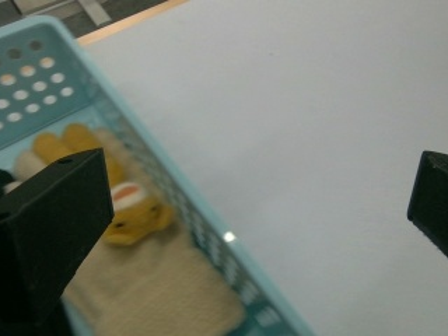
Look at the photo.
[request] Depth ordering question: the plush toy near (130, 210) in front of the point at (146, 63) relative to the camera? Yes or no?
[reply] yes
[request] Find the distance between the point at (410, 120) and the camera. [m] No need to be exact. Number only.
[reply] 0.27
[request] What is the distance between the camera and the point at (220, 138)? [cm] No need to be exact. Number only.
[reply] 27
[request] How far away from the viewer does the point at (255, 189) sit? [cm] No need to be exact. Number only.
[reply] 24
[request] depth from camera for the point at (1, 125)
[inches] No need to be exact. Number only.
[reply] 10
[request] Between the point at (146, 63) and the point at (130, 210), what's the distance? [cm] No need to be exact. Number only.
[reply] 17
